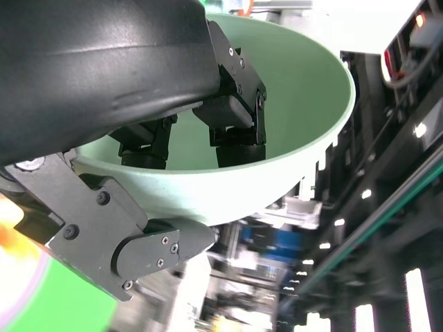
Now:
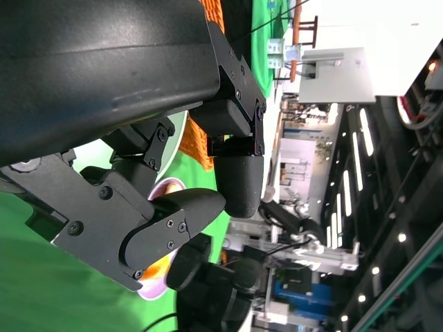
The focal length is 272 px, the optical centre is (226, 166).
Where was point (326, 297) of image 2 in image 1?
[295, 243]
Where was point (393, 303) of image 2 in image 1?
[352, 251]
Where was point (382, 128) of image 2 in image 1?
[362, 84]
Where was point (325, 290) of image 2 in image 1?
[295, 237]
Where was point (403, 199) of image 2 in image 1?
[373, 157]
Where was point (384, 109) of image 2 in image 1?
[367, 64]
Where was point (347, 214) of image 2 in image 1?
[321, 169]
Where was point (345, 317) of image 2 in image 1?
[311, 261]
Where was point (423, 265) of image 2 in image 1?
[382, 219]
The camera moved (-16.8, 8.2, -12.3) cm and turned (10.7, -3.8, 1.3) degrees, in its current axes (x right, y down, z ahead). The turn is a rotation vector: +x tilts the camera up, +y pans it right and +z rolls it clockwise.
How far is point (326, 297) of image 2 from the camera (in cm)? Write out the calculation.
Match in image 1: (295, 243)
Lens distortion: small
Corrected for the turn = (295, 243) rotated by (-10.7, 3.8, -1.3) degrees = (323, 302)
Parallax in y = 302 − 297 = 5 px, too small to triangulate
Depth by eye ≈ 652.6 cm
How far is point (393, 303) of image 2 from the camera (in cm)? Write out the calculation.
Match in image 1: (352, 251)
Lens distortion: small
Corrected for the turn = (352, 251) rotated by (-10.7, 3.8, -1.3) degrees = (389, 312)
Parallax in y = 312 − 303 = 9 px, too small to triangulate
Depth by eye ≈ 539.4 cm
